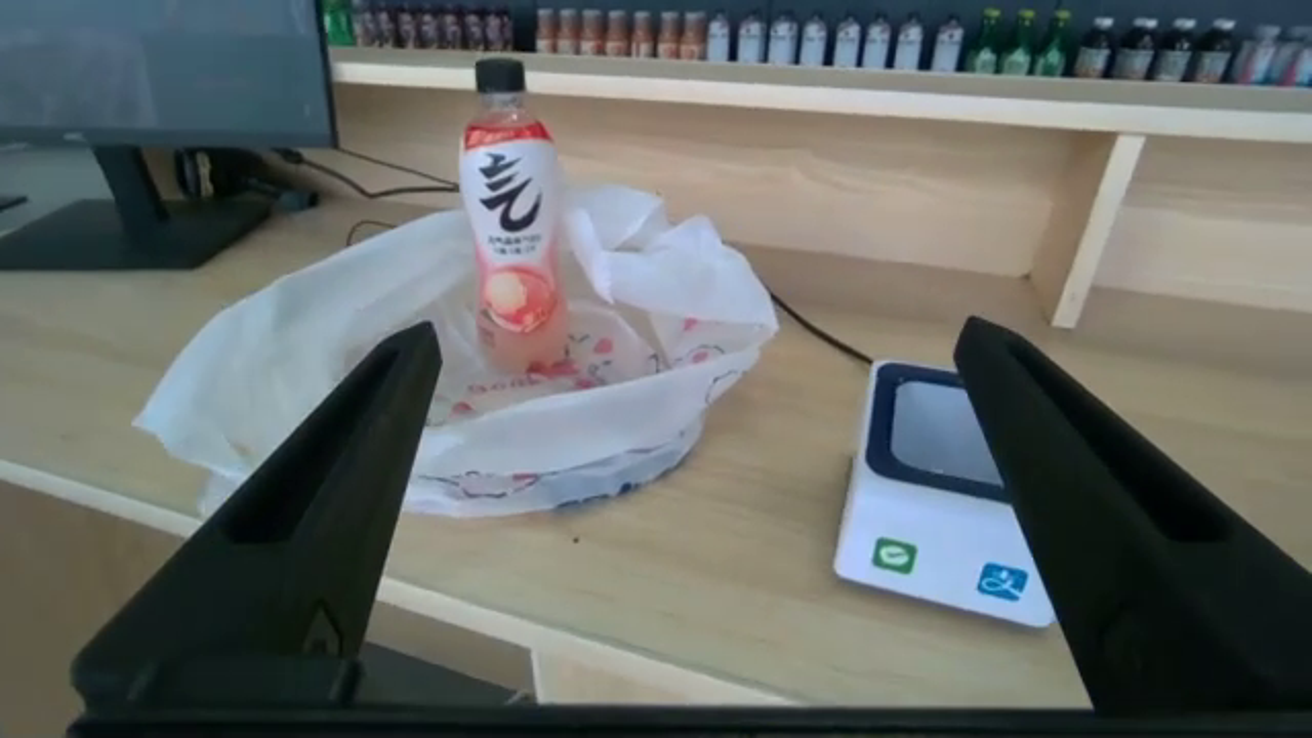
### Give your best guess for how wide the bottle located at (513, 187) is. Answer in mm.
58 mm.

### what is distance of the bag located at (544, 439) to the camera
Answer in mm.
360 mm.

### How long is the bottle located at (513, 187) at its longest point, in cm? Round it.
20 cm.

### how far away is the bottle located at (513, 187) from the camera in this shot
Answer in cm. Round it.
42 cm.

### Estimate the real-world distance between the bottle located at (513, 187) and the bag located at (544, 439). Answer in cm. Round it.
17 cm.

